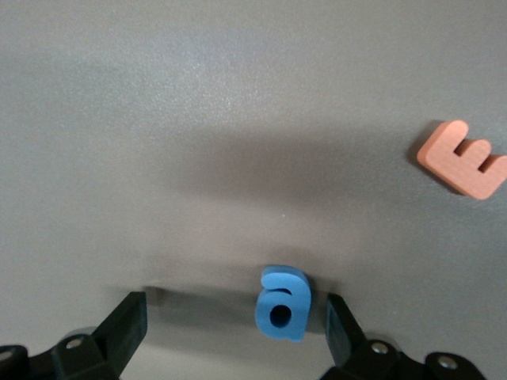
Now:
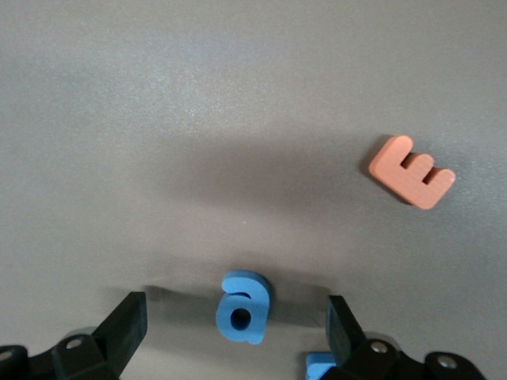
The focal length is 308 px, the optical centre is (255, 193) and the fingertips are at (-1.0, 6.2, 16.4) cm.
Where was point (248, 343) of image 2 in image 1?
[288, 341]
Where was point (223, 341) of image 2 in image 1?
[256, 340]
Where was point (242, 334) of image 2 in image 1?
[282, 332]
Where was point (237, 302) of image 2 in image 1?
[277, 298]
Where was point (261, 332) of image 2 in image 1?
[301, 330]
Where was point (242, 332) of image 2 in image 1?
[282, 330]
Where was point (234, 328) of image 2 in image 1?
[273, 326]
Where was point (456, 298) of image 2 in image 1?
out of view
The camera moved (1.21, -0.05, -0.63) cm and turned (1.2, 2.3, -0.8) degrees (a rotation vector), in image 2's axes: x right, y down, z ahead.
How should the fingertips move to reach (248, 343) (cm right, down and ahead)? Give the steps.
Match in image 1: (288, 341)
Lens distortion: small
Without the rotation = (288, 341) rotated by (-1.2, -2.3, 0.8) degrees = (274, 349)
Disparity in x = 274 - 248 = 26 px
Pixels from centre = 274 - 255 = 19 px
Depth = (focal length * move right - pixels from centre * move ahead) / disparity = (308 * 1.21 - 19 * (-0.63)) / 26 = (372.68 - (-11.97)) / 26 = 384.65 / 26 = 14.8 cm
Right of the camera = (x - centre x) * depth / focal length = (248 - 255) * 14.8 / 308 = -0.3 cm
Down from the camera = (y - centre y) * depth / focal length = (343 - 193) * 14.8 / 308 = 7.2 cm
Offset = (right, down, depth) - fingertips = (-0.3, 7.2, 14.8) - (-1.0, 6.2, 16.4) = (0.7, 1.0, -1.6) cm
Between the fingers? yes
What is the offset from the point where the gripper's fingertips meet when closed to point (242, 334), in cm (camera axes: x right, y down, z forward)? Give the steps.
Match in image 1: (282, 332)
Lens distortion: small
Without the rotation = (282, 332) rotated by (-1.2, -2.3, 0.8) degrees = (268, 340)
Disparity in x = 268 - 242 = 26 px
Pixels from centre = 268 - 255 = 13 px
Depth = (focal length * move right - pixels from centre * move ahead) / disparity = (308 * 1.21 - 13 * (-0.63)) / 26 = (372.68 - (-8.19)) / 26 = 380.87 / 26 = 14.6 cm
Right of the camera = (x - centre x) * depth / focal length = (242 - 255) * 14.6 / 308 = -0.6 cm
Down from the camera = (y - centre y) * depth / focal length = (334 - 193) * 14.6 / 308 = 6.7 cm
Offset = (right, down, depth) - fingertips = (-0.6, 6.7, 14.6) - (-1.0, 6.2, 16.4) = (0.4, 0.5, -1.8) cm
Between the fingers? yes
